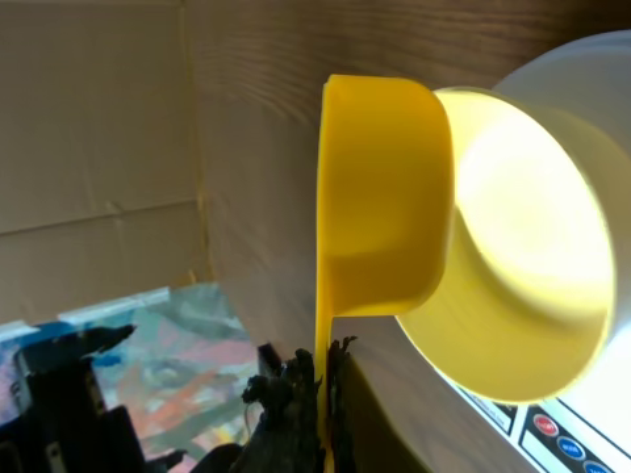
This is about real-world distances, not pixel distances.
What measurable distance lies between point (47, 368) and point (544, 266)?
0.325 m

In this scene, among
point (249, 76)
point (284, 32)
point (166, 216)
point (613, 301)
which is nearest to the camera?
point (613, 301)

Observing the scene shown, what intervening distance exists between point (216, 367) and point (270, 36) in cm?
91.8

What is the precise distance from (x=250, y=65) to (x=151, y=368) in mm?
821

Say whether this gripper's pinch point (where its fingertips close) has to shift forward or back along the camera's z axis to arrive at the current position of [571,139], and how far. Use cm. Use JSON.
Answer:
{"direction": "forward", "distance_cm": 2.6}

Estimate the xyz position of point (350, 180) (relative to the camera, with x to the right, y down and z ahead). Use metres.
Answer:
(0.008, -0.012, 0.095)

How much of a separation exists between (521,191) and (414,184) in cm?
9.4

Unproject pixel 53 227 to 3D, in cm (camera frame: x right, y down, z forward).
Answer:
(-50.1, -1.6, 80.1)

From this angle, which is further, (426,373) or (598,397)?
(426,373)

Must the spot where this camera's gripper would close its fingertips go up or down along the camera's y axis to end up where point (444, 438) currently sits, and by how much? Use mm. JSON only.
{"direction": "down", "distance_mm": 122}

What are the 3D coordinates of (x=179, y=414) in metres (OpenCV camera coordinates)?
(-0.369, 0.483, 1.148)

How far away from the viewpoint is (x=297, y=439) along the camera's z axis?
0.065 meters

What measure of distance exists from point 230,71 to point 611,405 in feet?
1.854

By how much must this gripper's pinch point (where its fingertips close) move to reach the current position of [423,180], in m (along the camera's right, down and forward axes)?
(0.026, -0.047, 0.002)

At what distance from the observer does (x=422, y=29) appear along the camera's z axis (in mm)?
264

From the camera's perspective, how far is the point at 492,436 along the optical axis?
0.284 metres

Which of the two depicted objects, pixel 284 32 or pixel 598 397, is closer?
pixel 598 397

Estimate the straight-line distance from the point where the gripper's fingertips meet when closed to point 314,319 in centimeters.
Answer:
42.1

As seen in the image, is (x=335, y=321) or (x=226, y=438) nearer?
(x=335, y=321)

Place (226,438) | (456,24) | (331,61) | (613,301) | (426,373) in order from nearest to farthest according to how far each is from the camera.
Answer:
(613,301) → (456,24) → (426,373) → (331,61) → (226,438)

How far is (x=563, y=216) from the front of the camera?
15.8 cm

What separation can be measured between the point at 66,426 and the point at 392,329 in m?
0.263

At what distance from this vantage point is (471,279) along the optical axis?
0.675 ft

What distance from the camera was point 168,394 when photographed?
3.628 ft

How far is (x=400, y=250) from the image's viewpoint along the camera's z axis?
0.321 feet

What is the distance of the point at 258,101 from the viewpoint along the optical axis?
0.526 meters

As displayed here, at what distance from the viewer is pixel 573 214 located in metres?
0.155
